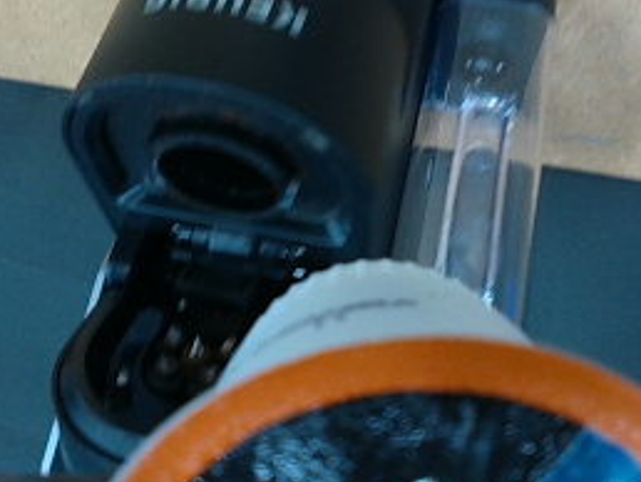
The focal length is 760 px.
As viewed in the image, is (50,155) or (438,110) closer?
(438,110)

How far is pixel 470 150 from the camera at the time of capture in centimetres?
38.1

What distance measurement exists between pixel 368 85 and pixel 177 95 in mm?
69

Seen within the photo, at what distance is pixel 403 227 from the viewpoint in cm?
41.4

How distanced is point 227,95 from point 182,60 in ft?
0.07

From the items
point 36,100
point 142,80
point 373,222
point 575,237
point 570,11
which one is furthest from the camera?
point 36,100

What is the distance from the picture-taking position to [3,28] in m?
0.69

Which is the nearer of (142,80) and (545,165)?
(142,80)

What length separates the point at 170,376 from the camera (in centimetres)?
29.2

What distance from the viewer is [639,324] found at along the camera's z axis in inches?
23.89

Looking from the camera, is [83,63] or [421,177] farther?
[83,63]

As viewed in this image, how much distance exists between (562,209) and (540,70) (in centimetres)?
21.3

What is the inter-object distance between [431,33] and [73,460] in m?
0.33

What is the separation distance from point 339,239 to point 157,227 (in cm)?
8.5

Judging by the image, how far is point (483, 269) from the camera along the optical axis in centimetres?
35.1

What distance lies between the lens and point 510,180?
0.38 metres

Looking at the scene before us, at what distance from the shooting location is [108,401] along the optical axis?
282mm

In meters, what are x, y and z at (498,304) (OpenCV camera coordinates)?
(0.082, 0.029, 0.354)

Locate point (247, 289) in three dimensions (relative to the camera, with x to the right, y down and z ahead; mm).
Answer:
(-30, 20, 313)

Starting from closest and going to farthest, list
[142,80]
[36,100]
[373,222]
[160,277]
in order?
[142,80] → [373,222] → [160,277] → [36,100]

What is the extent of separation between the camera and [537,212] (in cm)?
65.9

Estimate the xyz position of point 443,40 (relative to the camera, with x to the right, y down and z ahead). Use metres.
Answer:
(0.079, -0.129, 0.486)

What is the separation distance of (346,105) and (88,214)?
46.0 cm
